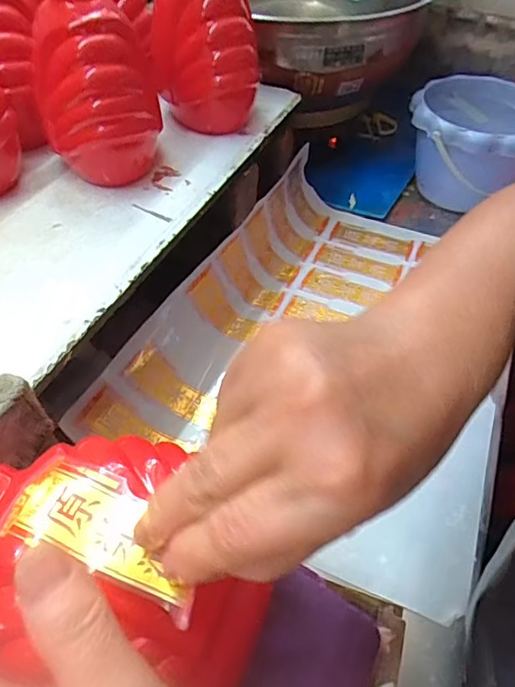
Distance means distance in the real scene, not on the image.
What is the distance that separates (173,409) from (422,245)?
1.108ft

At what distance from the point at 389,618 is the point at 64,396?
283 mm

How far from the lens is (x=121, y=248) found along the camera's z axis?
1.256ft

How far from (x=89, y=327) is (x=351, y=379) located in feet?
0.698

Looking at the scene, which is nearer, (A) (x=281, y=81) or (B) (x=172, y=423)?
(B) (x=172, y=423)

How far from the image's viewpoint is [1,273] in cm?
36.2

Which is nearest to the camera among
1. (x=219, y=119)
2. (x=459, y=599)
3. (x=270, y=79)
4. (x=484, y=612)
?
(x=484, y=612)

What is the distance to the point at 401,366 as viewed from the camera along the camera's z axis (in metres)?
0.191

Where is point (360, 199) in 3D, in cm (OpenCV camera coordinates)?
(13.0, -18.3, 65.5)

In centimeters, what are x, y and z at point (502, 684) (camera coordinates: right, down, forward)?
(10.2, 14.1, 22.5)

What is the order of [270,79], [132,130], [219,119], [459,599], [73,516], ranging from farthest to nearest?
[270,79]
[219,119]
[132,130]
[459,599]
[73,516]

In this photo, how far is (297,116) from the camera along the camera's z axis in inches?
23.99

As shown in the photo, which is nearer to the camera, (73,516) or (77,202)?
(73,516)

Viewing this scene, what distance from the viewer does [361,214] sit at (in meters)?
0.627

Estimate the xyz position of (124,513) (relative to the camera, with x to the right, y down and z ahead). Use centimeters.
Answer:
(-5.6, 7.1, 22.3)

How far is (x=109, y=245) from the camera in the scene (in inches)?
15.13

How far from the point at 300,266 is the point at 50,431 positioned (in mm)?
340

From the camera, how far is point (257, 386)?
0.172m

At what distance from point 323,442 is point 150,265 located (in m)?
0.250

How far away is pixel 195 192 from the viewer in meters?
0.423

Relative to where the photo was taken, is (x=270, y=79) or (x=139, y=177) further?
(x=270, y=79)

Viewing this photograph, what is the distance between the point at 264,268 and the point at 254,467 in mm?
384

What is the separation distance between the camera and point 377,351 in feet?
0.623
